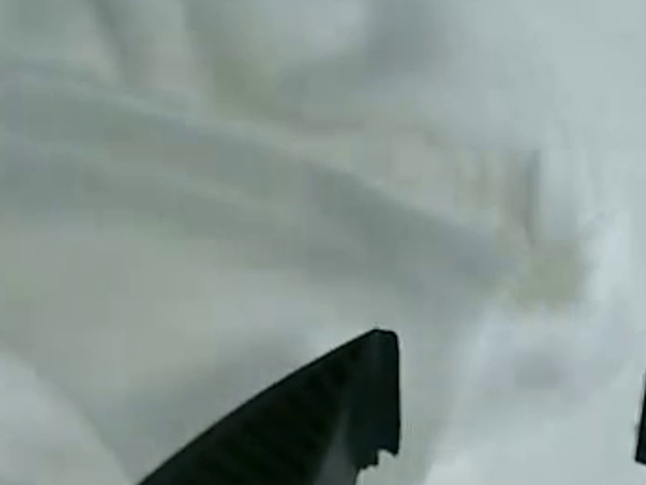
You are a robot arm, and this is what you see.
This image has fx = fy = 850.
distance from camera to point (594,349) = 17 centimeters
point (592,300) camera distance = 17 centimeters
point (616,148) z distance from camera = 17 centimeters
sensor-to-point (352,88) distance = 17 centimeters
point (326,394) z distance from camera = 12 centimeters
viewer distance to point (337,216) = 17 centimeters
